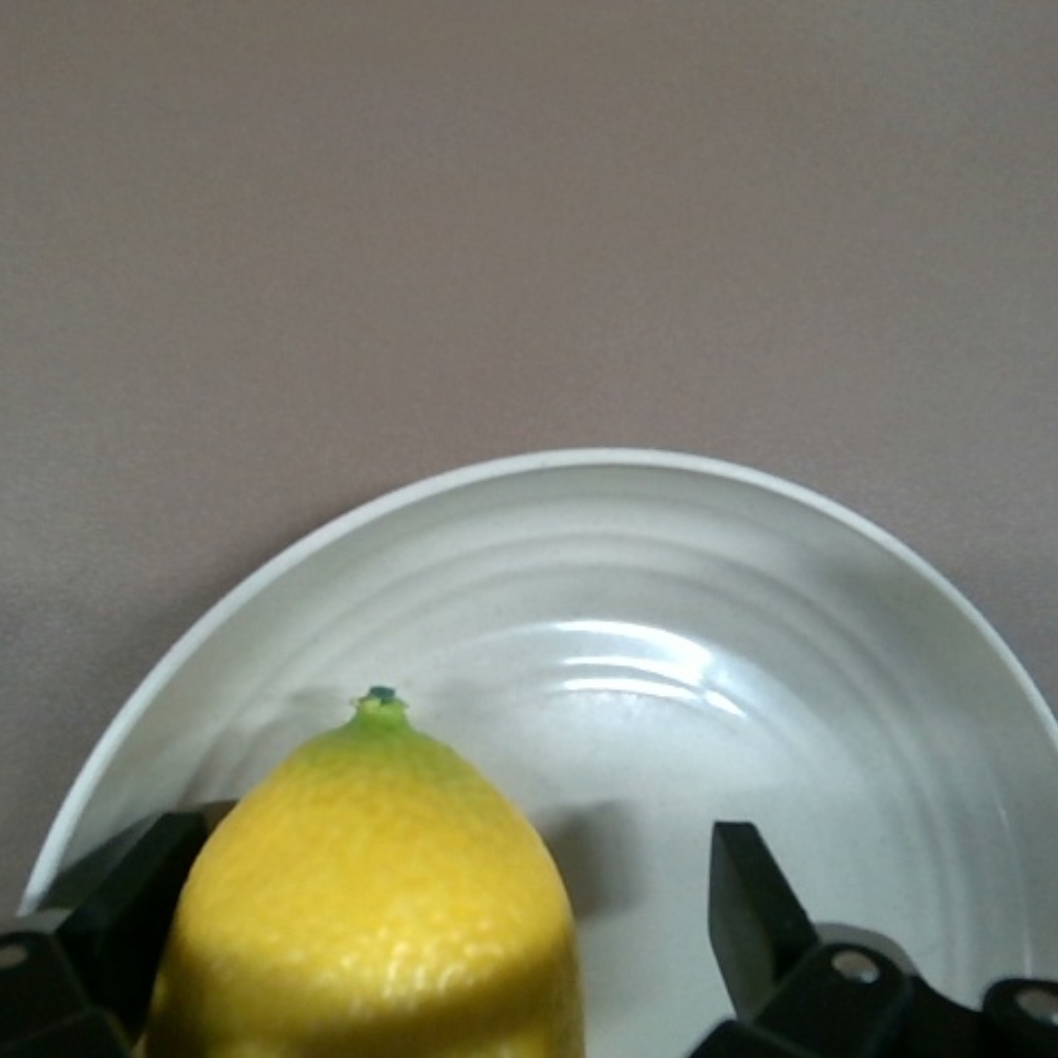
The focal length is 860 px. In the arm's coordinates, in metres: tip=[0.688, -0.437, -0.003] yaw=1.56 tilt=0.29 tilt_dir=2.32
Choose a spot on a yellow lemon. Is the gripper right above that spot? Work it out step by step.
Yellow lemon: pixel (371, 902)
Where the gripper would land: (460, 861)
Error right in the image ≈ -0.019 m
Error up in the image ≈ 0.009 m, ignoring height (the point only appears below the landing spot because of the viewpoint)
Image right, in the arm's axes = (cos(yaw), sin(yaw)) = (cos(1.56), sin(1.56)) = (0.011, 1.000)
Image up, in the arm's axes = (-sin(yaw), cos(yaw)) = (-1.000, 0.011)
Move = error right · image right + error up · image up = -0.019 · (0.011, 1.000) + 0.009 · (-1.000, 0.011) = (-0.009, -0.019) m
Goal = tip + move = (0.688, -0.437) + (-0.009, -0.019) = (0.679, -0.456) m
Distance to move = √((-0.009)² + (-0.019)²) = 0.021 m
Lined up (within 0.02 m)? 0.021 ≥ 0.02, so no
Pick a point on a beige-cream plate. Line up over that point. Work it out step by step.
Beige-cream plate: pixel (796, 662)
Where the gripper would land: (460, 861)
Error right in the image ≈ 0.065 m
Error up in the image ≈ 0.037 m
Image right, in the arm's axes = (cos(yaw), sin(yaw)) = (cos(1.56), sin(1.56)) = (0.011, 1.000)
Image up, in the arm's axes = (-sin(yaw), cos(yaw)) = (-1.000, 0.011)
Move = error right · image right + error up · image up = 0.065 · (0.011, 1.000) + 0.037 · (-1.000, 0.011) = (-0.036, 0.065) m
Goal = tip + move = (0.688, -0.437) + (-0.036, 0.065) = (0.652, -0.372) m
Distance to move = √((-0.036)² + 0.065²) = 0.074 m
Lined up before moving (within 0.02 m)? 0.074 ≥ 0.02, so no
